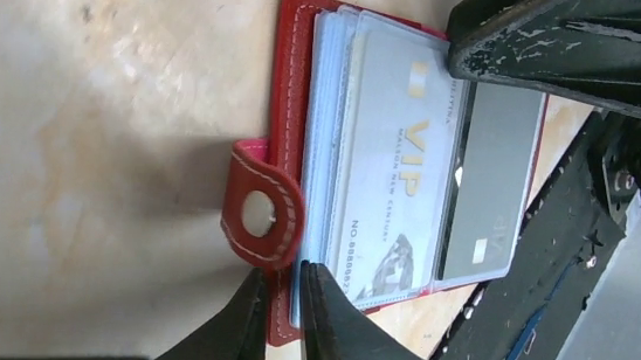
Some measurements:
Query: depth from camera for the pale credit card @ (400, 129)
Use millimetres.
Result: about 167 millimetres
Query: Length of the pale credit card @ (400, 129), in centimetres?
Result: about 9.0 centimetres
